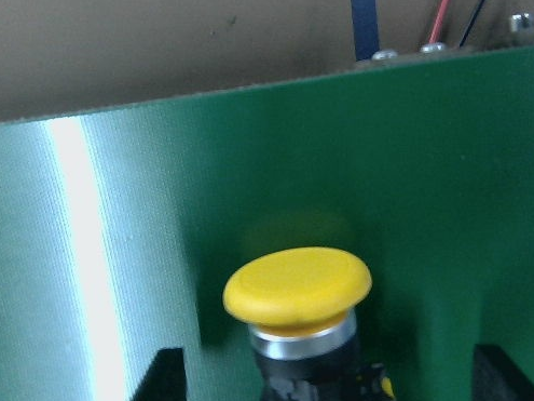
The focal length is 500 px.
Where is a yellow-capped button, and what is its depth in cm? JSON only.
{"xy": [298, 292], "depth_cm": 13.1}
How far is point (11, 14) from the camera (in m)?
0.212
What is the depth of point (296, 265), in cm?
14.3
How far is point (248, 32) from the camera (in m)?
0.212
